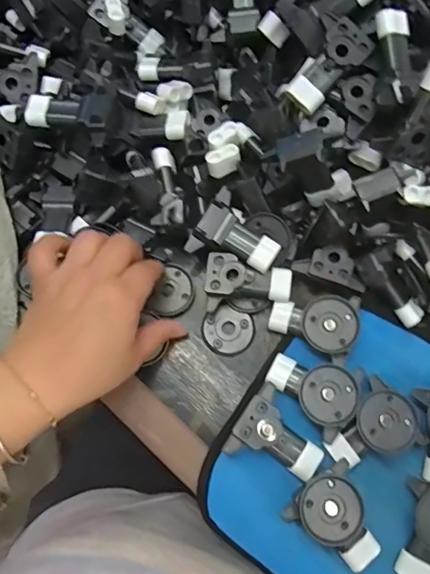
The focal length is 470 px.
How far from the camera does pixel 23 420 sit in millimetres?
280

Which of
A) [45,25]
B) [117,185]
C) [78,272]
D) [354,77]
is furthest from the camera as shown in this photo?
[45,25]

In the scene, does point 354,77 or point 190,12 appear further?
point 190,12

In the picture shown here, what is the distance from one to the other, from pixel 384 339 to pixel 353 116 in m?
0.169

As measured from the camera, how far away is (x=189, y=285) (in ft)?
1.267

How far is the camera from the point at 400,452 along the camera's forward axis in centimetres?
33.7

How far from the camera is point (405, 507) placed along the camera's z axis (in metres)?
0.325

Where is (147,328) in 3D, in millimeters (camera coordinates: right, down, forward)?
(-48, 30, 339)

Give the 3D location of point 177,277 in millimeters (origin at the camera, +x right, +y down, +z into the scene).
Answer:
(-30, -7, 386)

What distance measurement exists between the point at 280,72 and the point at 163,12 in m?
0.139

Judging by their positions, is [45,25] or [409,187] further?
[45,25]

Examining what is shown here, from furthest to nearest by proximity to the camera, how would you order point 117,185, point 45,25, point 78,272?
1. point 45,25
2. point 117,185
3. point 78,272

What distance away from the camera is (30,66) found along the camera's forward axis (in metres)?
0.404

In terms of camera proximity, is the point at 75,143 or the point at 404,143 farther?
the point at 75,143

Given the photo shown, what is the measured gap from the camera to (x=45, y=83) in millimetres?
411

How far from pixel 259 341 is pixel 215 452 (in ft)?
0.294

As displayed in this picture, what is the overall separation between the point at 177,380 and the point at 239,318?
0.069 meters

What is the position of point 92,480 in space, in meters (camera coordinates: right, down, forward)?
(-0.123, 0.194, 0.477)

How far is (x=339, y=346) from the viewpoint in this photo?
1.125ft

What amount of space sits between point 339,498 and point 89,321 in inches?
7.95

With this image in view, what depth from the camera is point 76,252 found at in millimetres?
321

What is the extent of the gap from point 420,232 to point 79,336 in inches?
10.23

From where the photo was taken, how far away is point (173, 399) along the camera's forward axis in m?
0.362
